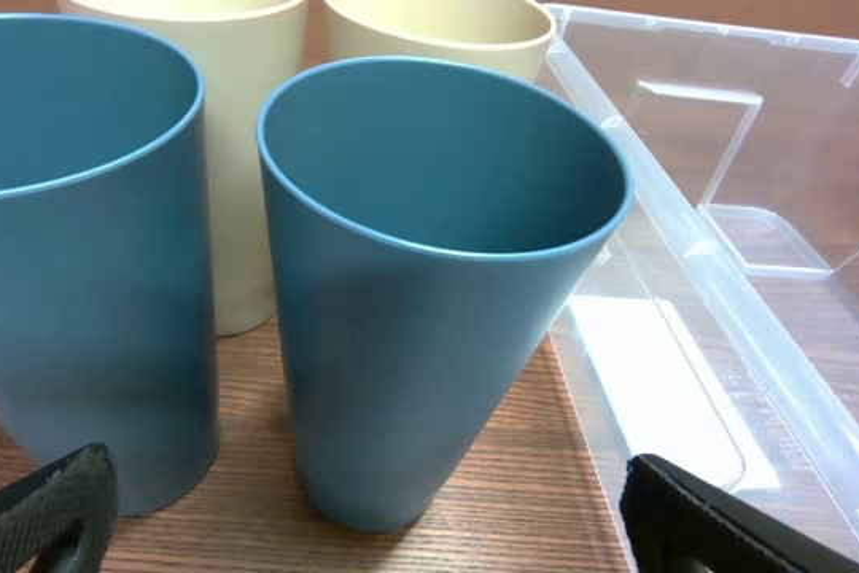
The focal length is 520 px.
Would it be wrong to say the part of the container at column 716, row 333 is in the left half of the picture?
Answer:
yes
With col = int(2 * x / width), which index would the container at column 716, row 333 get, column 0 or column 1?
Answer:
column 1
